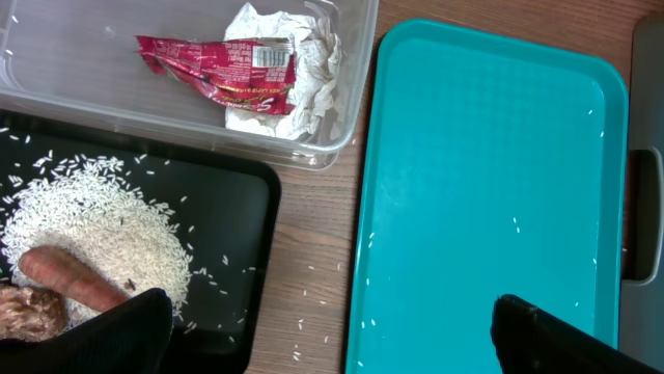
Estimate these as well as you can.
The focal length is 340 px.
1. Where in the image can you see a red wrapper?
224,68
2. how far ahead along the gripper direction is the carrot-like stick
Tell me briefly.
About 14.4cm.
